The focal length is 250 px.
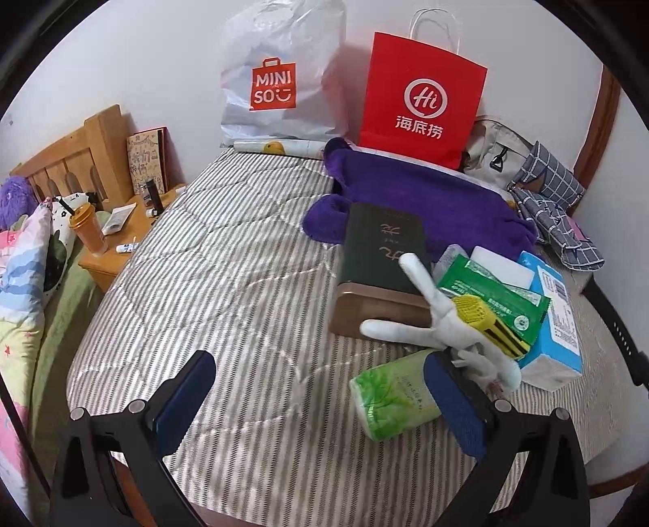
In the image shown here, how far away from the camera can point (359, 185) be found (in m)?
0.38

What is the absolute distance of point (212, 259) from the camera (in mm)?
267

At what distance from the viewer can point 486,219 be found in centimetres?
36.6

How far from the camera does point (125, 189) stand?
59.8 cm

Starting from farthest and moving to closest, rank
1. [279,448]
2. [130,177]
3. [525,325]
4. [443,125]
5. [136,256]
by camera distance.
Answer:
[130,177] → [443,125] → [136,256] → [525,325] → [279,448]

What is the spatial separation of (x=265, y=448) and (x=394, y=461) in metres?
0.10

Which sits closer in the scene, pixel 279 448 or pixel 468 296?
pixel 279 448

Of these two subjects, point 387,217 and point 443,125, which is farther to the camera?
point 443,125

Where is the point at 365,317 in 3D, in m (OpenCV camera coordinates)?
(0.035, 0.027, 0.191)

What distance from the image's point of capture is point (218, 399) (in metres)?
0.17

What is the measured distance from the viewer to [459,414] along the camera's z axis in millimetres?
71

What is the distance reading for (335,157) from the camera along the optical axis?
37.5 cm

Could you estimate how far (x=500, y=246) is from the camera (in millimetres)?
323

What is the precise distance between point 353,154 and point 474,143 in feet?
1.00

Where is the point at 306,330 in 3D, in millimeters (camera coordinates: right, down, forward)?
(-13, 44, 223)

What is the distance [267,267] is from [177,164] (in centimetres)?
65.4

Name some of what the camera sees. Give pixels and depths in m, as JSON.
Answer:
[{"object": "white plastic bag", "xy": [280, 77], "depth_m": 0.320}, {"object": "striped mattress", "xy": [227, 259], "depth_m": 0.268}, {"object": "red paper bag", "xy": [422, 101], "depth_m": 0.355}]

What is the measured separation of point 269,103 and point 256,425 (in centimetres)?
47.2
